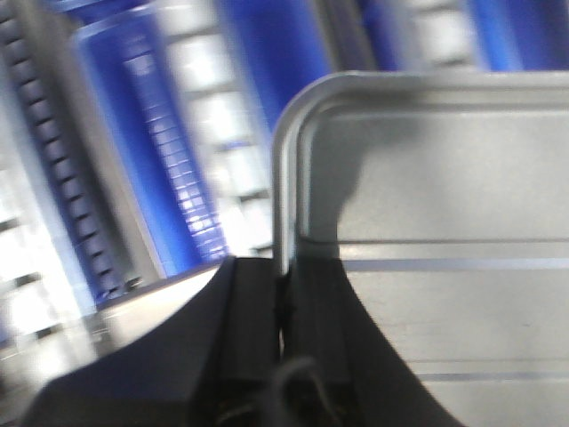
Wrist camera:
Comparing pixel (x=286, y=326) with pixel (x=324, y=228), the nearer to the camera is pixel (x=286, y=326).
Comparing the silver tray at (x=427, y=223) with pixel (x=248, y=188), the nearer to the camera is the silver tray at (x=427, y=223).
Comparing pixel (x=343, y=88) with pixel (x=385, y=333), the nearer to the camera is pixel (x=343, y=88).
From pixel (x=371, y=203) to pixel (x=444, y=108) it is 3.0 cm.
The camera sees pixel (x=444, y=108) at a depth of 11.0 cm.
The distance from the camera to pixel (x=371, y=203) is 11.9 cm.
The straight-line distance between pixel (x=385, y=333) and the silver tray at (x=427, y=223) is 3.7 cm.
